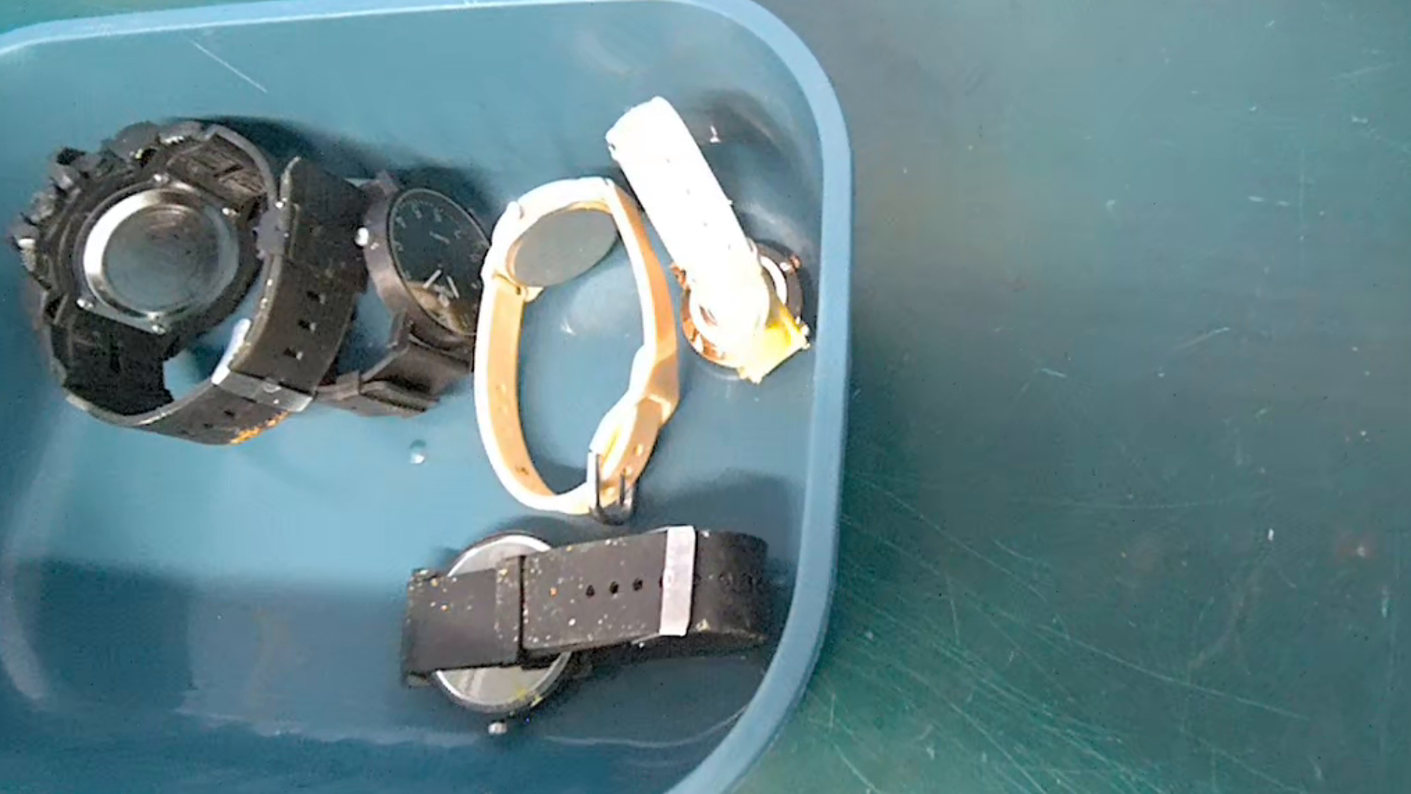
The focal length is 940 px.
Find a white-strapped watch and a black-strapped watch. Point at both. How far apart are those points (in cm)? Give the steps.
White-strapped watch: pixel (566, 223), depth ≈ 23.9 cm
Black-strapped watch: pixel (167, 234), depth ≈ 24.1 cm
Offset in the image plane ≈ 10.4 cm
Depth offset = 24.1 − 23.9 = 0.2 cm
Total distance = √(offset in the image plane² + depth offset²) = √(10.4² + 0.2²) = 10.4 cm
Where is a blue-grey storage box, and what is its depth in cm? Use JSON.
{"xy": [0, 616], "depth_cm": 24.2}
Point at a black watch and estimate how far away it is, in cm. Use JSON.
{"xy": [417, 234], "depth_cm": 23.3}
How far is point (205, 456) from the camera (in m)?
0.254
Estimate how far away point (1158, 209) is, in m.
0.241
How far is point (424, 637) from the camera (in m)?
0.221
